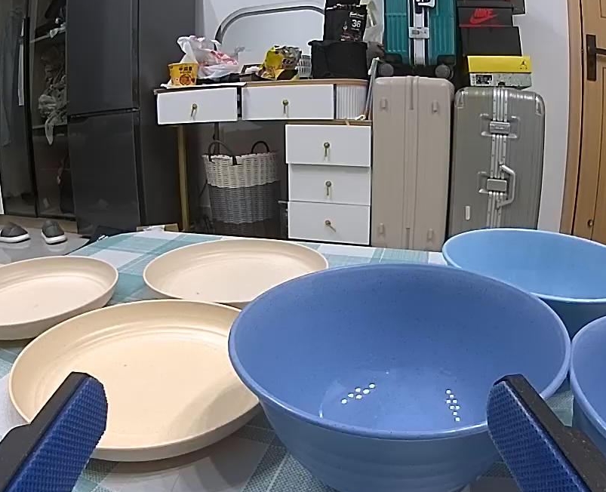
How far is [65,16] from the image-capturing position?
2453 millimetres

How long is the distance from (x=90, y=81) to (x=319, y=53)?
52.66 inches

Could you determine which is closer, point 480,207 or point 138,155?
point 480,207

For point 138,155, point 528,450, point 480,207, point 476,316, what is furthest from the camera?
point 138,155

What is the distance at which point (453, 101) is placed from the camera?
180.1cm

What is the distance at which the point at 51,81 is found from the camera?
2.678 meters

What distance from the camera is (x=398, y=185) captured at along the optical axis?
77.83 inches

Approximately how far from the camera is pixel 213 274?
1.863 feet

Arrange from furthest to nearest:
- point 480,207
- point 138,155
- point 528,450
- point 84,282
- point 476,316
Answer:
point 138,155, point 480,207, point 84,282, point 476,316, point 528,450

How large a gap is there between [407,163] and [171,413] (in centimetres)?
177.0

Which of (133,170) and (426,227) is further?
(133,170)

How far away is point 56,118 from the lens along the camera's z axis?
8.729 feet

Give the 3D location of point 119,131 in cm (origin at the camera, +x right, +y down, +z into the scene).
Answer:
(-100.8, -63.0, 234.5)

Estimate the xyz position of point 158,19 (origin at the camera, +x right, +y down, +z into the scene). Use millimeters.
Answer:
(-812, -1280, 2297)

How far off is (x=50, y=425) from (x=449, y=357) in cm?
27.7

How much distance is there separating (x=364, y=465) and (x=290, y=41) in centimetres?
256.7

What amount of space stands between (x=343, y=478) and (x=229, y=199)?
7.062 feet

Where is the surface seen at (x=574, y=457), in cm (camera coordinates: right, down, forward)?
(5.1, 4.0, 6.9)

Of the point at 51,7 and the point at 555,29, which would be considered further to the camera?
the point at 51,7

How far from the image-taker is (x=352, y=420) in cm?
28.7

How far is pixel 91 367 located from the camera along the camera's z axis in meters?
0.359

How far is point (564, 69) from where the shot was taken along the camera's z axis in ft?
6.779

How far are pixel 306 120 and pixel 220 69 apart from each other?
1.857 ft
